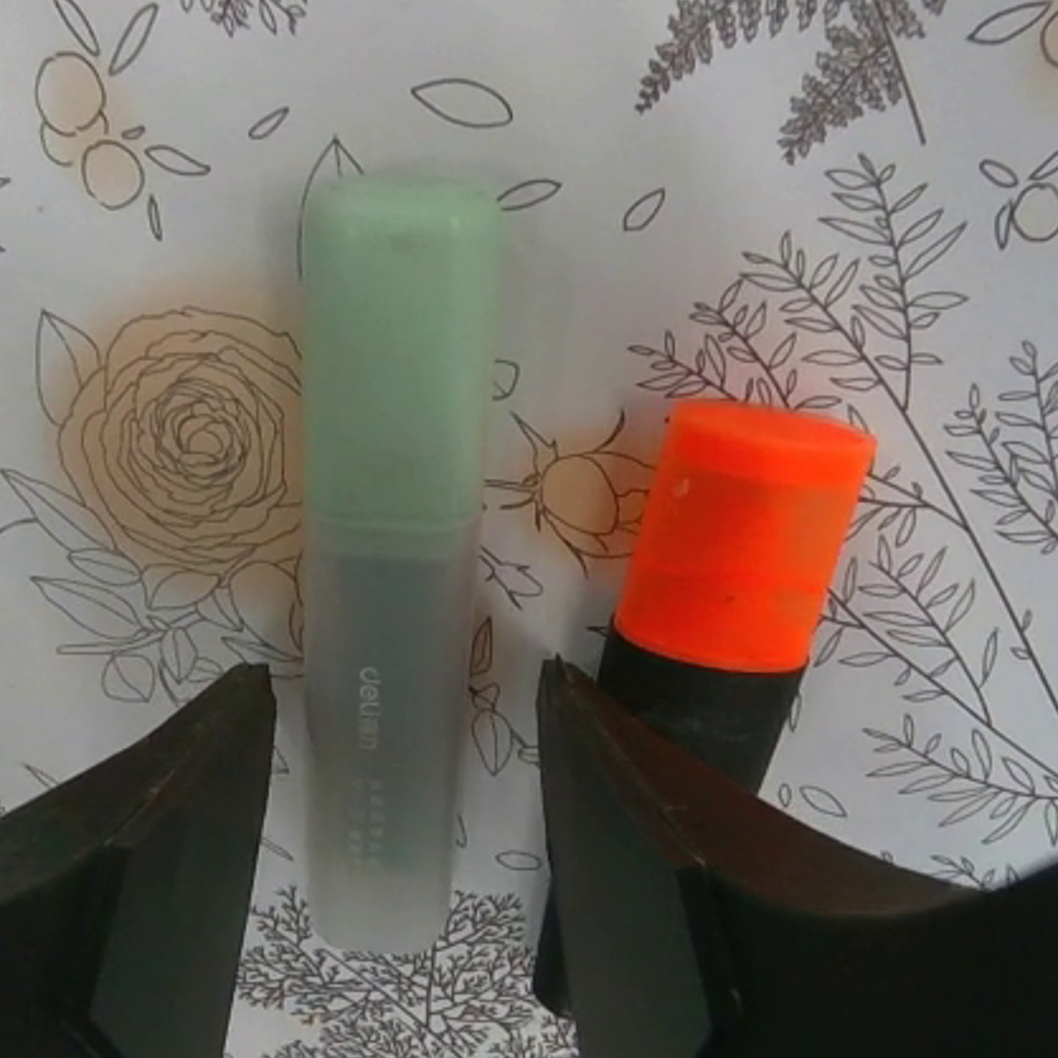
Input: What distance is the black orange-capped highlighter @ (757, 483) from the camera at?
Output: 12.0 centimetres
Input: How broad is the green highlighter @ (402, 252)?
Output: 2.3 centimetres
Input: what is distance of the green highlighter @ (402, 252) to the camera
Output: 11.2 centimetres
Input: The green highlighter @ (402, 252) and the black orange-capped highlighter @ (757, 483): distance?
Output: 5.1 centimetres
